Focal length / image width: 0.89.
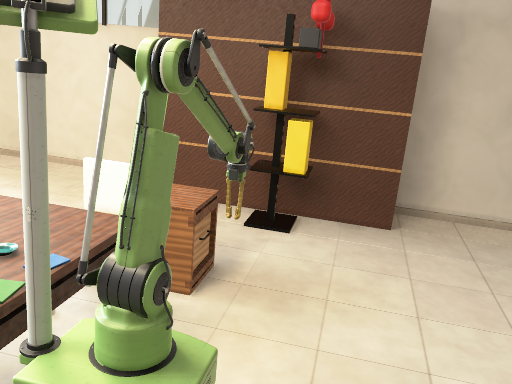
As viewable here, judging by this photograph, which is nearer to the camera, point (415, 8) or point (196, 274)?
point (196, 274)

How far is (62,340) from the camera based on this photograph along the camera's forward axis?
3.654ft

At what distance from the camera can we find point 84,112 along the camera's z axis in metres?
5.869

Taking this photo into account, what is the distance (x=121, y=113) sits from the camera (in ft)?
18.875

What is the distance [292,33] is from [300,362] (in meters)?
2.813

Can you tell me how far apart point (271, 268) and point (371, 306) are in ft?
2.675

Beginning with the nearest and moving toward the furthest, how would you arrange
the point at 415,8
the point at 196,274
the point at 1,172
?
the point at 196,274 < the point at 415,8 < the point at 1,172

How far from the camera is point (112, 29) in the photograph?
5510mm

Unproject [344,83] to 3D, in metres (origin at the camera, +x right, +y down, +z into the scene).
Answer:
(0.850, -1.042, 4.413)

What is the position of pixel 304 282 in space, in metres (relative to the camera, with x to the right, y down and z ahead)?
(0.356, 0.663, 3.367)

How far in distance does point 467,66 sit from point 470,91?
0.843 feet

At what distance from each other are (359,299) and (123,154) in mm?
3824

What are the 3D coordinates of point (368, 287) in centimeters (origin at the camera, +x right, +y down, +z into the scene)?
(82.8, 70.3, 338.0)

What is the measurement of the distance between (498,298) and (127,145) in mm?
4431

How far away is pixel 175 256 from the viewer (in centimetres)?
298.6

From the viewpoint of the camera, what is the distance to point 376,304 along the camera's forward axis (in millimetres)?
3143

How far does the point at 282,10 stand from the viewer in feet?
14.373

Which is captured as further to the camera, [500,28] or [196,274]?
[500,28]

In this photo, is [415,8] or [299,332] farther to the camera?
[415,8]

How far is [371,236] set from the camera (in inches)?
174.71

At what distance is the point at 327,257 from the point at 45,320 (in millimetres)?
3006

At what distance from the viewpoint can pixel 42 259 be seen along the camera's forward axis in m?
1.016

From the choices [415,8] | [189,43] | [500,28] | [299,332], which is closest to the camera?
[189,43]
